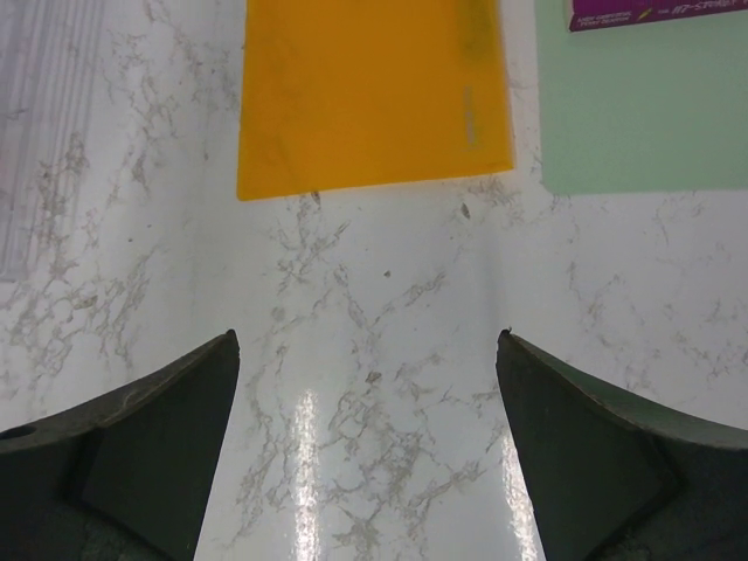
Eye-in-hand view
Compared with the jaws, is the pale green sheet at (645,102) on the left or the right?
Answer: right
Along the gripper's pointing direction, would the pale green sheet lie beyond a 0.15 metres advance?
Answer: yes
